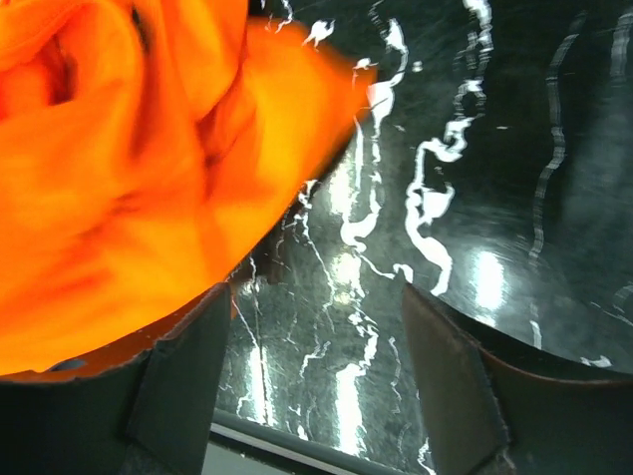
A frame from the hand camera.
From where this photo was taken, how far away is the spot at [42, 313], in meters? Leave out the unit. 0.197
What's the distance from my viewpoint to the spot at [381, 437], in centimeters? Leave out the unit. 27.6
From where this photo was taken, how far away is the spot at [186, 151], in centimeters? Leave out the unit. 20.7
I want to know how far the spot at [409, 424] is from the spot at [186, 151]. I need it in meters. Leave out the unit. 0.224
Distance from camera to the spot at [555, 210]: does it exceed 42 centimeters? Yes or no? no
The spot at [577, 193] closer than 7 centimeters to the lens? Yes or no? no
